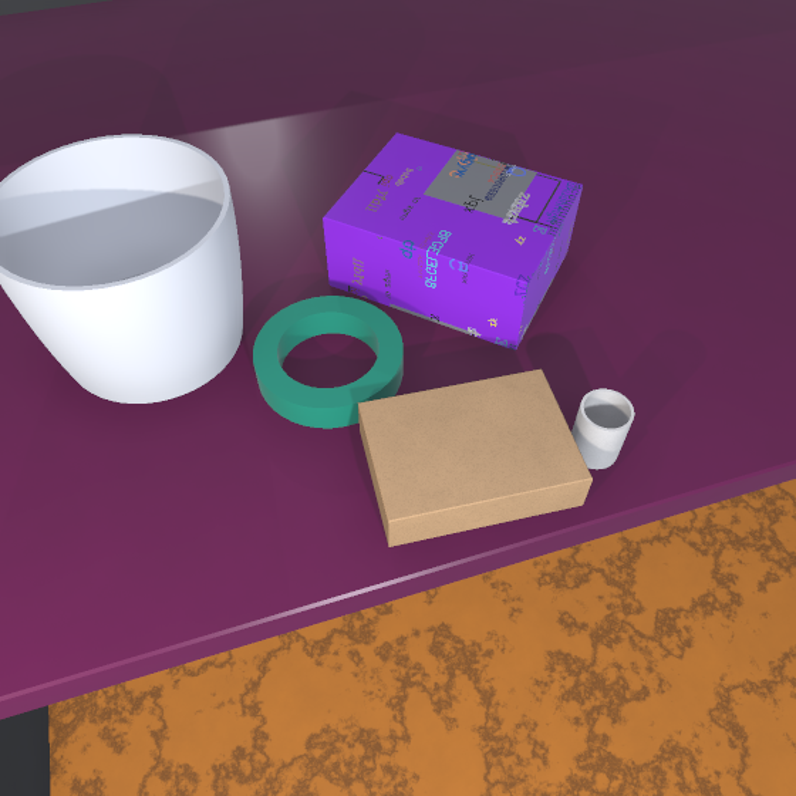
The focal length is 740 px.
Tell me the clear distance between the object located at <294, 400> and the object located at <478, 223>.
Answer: 0.024 m
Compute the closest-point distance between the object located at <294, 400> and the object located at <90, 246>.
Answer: 0.017 m
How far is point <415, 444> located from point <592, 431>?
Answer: 0.116 m
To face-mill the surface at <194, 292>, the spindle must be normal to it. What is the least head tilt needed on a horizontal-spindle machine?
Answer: 3°
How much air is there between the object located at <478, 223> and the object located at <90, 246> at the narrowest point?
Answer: 0.068 m
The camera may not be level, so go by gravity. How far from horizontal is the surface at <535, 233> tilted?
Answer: 0°
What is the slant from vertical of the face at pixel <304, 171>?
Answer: 90°
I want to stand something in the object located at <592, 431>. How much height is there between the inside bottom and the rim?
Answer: 0.042 m
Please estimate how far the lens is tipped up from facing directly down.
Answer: 38°
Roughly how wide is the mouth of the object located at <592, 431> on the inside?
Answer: 0.031 m
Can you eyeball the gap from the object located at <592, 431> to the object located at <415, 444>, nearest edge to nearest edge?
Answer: 0.007 m
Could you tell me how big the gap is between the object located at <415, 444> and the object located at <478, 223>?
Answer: 0.048 m
